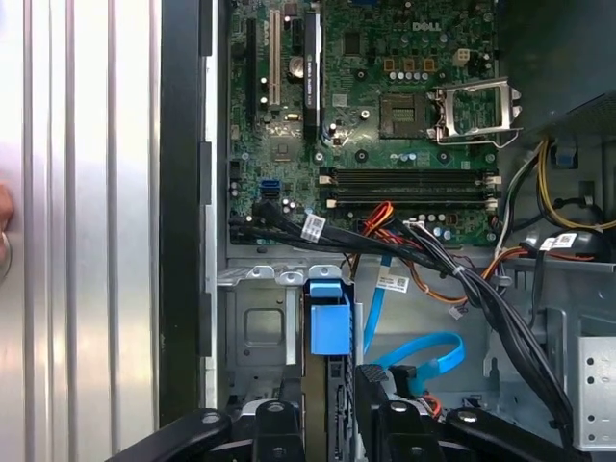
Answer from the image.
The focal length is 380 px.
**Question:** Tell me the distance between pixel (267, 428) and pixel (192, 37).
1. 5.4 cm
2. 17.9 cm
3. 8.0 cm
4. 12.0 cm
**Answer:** 2. 17.9 cm

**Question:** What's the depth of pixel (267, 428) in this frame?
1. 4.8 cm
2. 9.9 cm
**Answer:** 2. 9.9 cm

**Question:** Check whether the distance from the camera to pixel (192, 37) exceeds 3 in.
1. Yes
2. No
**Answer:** 1. Yes

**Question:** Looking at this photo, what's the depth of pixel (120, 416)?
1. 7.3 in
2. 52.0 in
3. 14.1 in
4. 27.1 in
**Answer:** 3. 14.1 in

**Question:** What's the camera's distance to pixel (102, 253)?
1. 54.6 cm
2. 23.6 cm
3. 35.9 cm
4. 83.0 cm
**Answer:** 3. 35.9 cm

